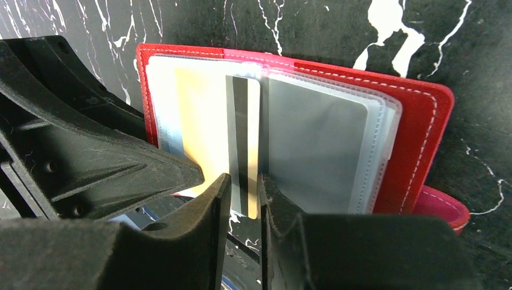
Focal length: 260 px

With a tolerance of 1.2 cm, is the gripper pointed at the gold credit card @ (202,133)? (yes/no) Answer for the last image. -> no
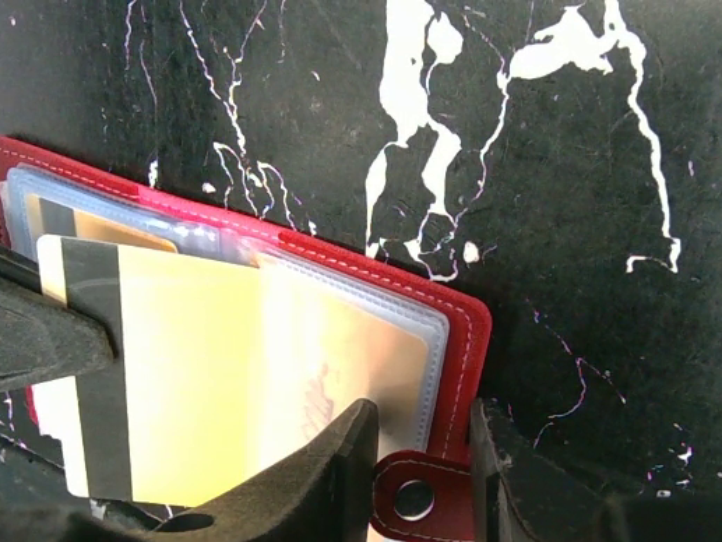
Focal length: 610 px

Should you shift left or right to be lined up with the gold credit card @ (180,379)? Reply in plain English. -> With respect to the fingers, the gold credit card @ (180,379) is located on the left.
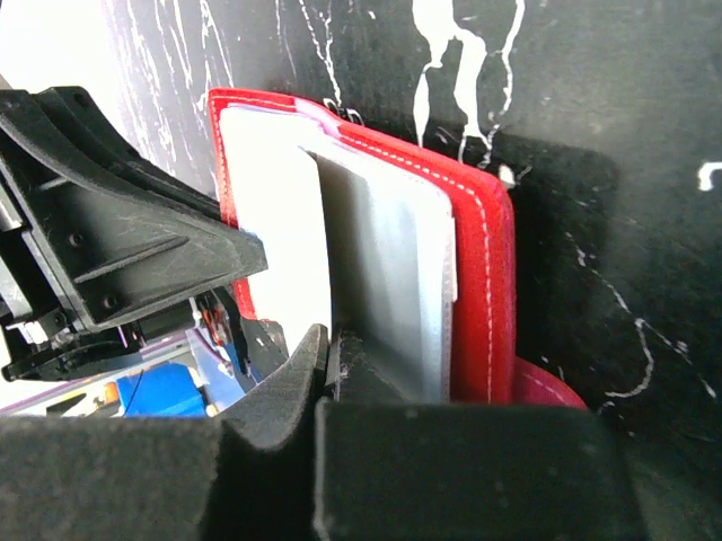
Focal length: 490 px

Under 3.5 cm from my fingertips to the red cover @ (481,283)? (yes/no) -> no
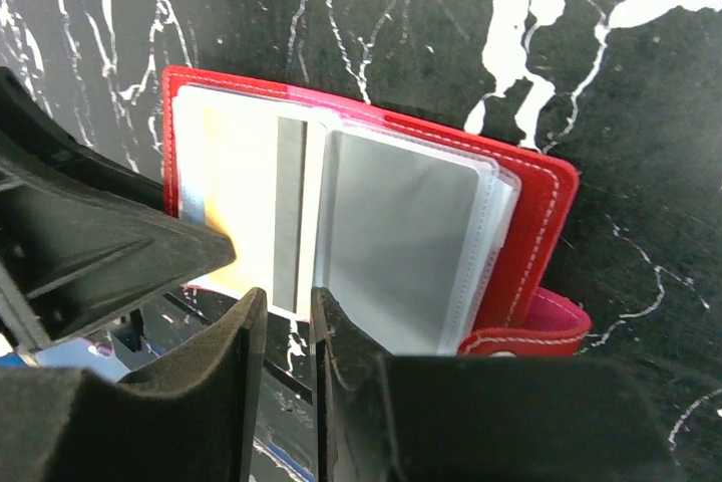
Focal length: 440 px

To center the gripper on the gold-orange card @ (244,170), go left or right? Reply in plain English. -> To line up with the gold-orange card @ (244,170), the gripper must shift left.
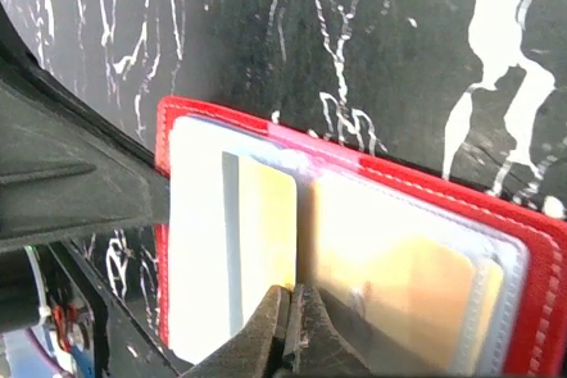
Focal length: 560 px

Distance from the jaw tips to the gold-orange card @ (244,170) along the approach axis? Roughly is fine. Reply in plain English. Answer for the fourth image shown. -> The forward distance from the fingertips along the gripper's axis to the gold-orange card @ (244,170) is 5 cm.
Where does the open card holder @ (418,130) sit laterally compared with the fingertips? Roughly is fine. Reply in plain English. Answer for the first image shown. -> The left/right displacement of the open card holder @ (418,130) relative to the tool tip is 6 cm to the right.
